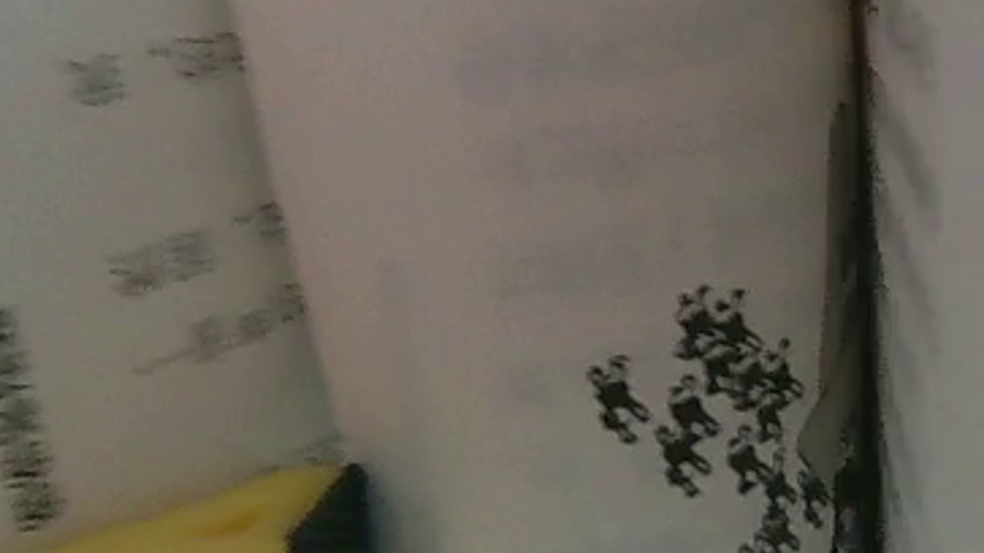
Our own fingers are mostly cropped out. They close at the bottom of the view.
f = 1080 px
Query: To center the gripper's aim on the book located at (x=792, y=264), which vertical direction in the camera picture?
Result: Up
Query: Left/right offset of the book located at (x=792, y=264) with respect to the end effector?
Result: 1.1 centimeters to the right
